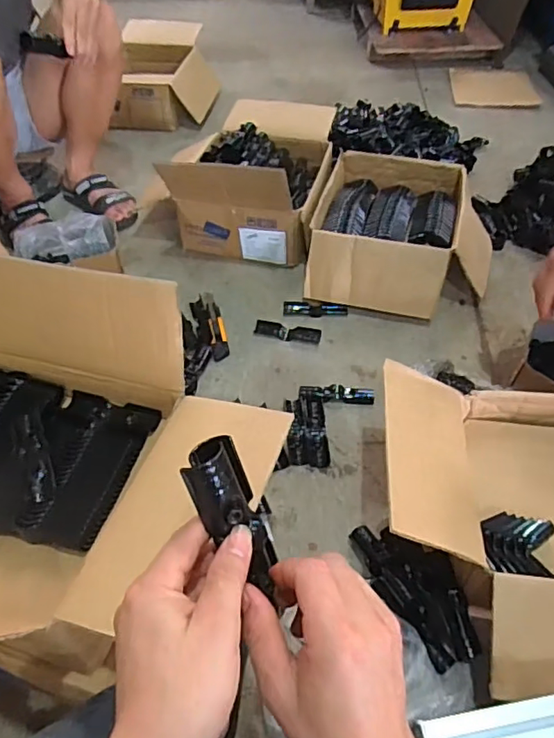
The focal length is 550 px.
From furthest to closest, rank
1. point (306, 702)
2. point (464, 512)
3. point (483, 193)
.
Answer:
point (483, 193) > point (464, 512) > point (306, 702)

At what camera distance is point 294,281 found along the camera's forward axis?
1.19 metres

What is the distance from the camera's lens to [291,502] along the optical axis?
2.773 ft

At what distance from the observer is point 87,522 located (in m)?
0.56

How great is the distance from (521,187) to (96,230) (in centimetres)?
100.7

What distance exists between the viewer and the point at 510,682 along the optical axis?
607 millimetres

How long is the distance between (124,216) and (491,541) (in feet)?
3.52

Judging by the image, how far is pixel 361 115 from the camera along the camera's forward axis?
1.56 meters

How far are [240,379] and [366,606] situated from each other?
72.0 cm

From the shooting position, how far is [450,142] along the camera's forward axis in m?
1.52

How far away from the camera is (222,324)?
3.597ft

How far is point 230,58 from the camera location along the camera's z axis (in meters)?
2.13

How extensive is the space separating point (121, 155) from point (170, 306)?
110.6 cm

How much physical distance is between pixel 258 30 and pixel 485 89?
1000 millimetres

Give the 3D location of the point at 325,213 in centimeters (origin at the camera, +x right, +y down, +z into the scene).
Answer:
(10.9, -34.5, 122.1)

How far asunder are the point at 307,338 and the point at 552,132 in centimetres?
120.6

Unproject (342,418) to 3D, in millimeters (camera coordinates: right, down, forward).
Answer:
(114, 86, 956)

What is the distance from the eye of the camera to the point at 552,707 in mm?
555

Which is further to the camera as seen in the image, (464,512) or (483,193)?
(483,193)

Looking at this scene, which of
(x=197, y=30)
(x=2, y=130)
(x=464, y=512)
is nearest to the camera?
(x=464, y=512)

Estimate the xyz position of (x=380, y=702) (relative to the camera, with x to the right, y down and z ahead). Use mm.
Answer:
(55, 177, 292)

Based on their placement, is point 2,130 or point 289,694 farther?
point 2,130

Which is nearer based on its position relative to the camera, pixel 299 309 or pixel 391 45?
pixel 299 309
